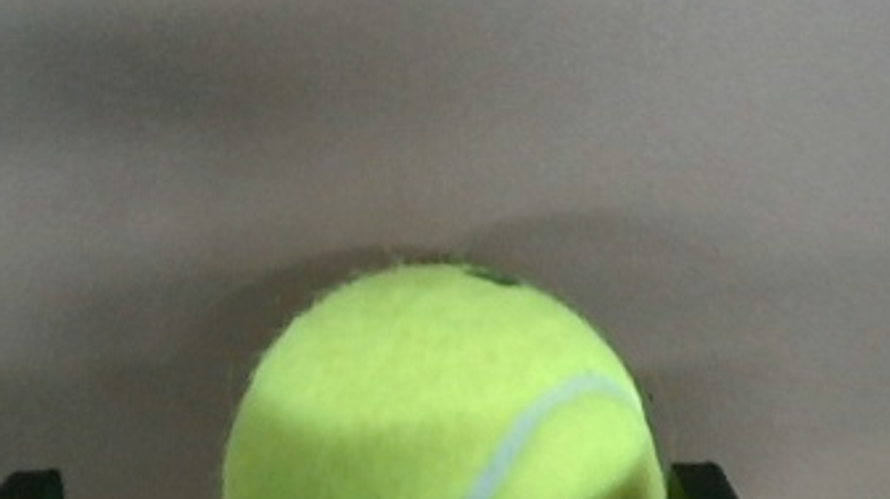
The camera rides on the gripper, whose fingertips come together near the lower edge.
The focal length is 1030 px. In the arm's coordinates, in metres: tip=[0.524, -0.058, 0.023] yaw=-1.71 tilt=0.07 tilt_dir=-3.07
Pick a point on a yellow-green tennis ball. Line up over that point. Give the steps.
Yellow-green tennis ball: pixel (445, 487)
Spot straight below the gripper: (369, 492)
Offset right in the image: about 0.011 m
Offset up in the image: about 0.017 m
Image right, in the arm's axes = (cos(yaw), sin(yaw)) = (cos(-1.71), sin(-1.71)) = (-0.139, -0.990)
Image up, in the arm's axes = (-sin(yaw), cos(yaw)) = (0.990, -0.139)
Move = offset right * image right + offset up * image up = 0.011 * (-0.139, -0.990) + 0.017 * (0.990, -0.139) = (0.015, -0.013) m
Target = tip + move = (0.524, -0.058) + (0.015, -0.013) = (0.539, -0.071) m
Distance to move = sqrt(0.015^2 + (-0.013)^2) = 0.01985 m
Lined up before moving (within 0.02 m)? 0.01985 < 0.02, so yes
